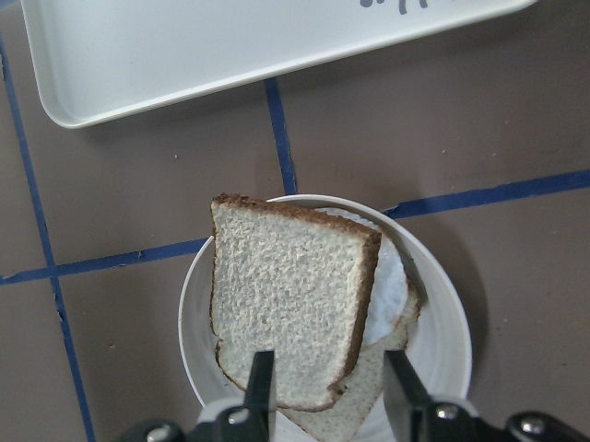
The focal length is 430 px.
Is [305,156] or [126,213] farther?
[126,213]

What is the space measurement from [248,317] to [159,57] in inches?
8.03

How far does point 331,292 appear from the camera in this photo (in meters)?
0.249

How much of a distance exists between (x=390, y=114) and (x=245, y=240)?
0.403 ft

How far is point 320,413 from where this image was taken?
0.298m

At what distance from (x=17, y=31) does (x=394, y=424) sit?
16.75 inches

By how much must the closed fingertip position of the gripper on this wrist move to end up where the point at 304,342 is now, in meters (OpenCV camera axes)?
(-0.007, 0.018, 0.107)

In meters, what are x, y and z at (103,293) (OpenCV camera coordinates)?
(-0.169, 0.063, 0.374)

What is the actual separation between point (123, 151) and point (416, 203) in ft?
0.763

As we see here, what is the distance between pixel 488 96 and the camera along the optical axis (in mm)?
255

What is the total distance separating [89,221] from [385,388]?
0.307 m

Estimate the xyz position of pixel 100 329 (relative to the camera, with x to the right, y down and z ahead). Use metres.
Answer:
(-0.174, 0.096, 0.380)

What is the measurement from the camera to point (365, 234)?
231 millimetres

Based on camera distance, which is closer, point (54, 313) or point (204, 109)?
point (204, 109)

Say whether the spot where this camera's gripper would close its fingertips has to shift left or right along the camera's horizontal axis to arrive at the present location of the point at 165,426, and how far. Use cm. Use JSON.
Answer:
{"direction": "left", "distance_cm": 4.4}

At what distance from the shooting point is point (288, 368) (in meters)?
0.279

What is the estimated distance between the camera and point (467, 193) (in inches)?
10.47

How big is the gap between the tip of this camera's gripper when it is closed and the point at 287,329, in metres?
0.114

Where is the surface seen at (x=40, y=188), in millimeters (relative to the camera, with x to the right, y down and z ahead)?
(-230, -29, 383)

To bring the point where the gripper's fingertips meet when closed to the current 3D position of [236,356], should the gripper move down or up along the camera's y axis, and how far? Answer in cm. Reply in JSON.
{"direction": "down", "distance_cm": 3.6}

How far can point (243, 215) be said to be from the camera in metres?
0.267

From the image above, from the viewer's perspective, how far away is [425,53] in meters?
0.263

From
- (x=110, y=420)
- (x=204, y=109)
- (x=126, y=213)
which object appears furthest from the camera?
(x=110, y=420)

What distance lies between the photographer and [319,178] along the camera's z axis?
297mm

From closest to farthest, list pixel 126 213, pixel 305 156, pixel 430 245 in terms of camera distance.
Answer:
pixel 430 245 → pixel 305 156 → pixel 126 213

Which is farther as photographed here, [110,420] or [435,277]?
[110,420]

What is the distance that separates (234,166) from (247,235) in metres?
0.070
